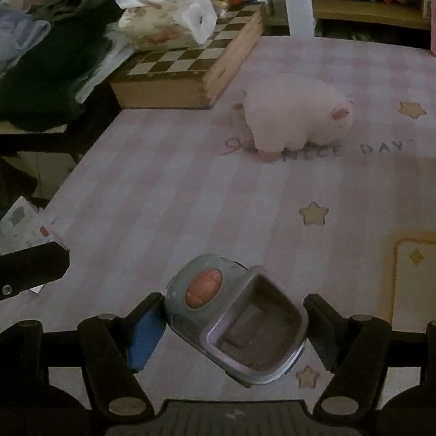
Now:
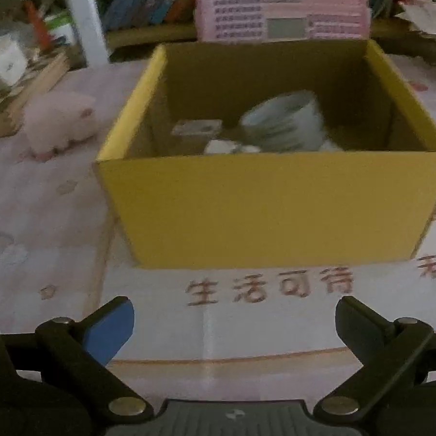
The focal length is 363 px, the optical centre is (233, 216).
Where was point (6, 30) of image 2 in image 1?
out of view
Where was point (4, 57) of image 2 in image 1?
[194, 7]
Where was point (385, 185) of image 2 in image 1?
out of view
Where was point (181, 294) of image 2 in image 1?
out of view
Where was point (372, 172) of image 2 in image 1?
out of view
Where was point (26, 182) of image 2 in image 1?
[246, 189]
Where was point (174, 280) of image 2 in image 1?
out of view
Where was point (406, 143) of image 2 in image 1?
out of view
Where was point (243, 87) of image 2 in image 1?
out of view
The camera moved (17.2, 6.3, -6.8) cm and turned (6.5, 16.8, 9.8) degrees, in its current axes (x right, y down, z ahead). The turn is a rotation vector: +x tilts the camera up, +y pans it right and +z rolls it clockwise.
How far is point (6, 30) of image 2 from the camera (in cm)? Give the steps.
In image 1: out of view, so can't triangulate
Estimated depth: about 59.5 cm
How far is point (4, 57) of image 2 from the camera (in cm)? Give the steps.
In image 1: (194, 7)
Lens distortion: too large to triangulate
Estimated depth: about 48.7 cm
